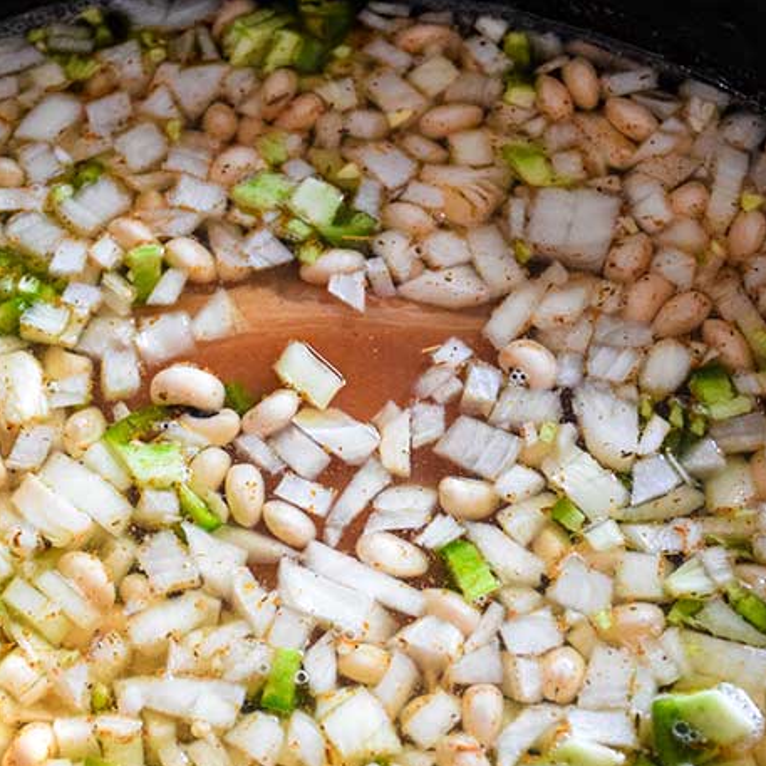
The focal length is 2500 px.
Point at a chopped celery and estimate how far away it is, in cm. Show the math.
Pixel: (704, 723)
Edges: (652, 731), (761, 711)
Apparent span = √((761 - 652)² + (731 - 711)²) = 111 px
True span ≈ 2.1 cm
Distance = focal length × true span / apparent span = 2500 × 2.1 / 111 = 47.3 cm
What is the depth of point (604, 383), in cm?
51.8
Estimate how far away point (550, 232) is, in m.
0.533
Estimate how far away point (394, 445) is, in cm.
50.9
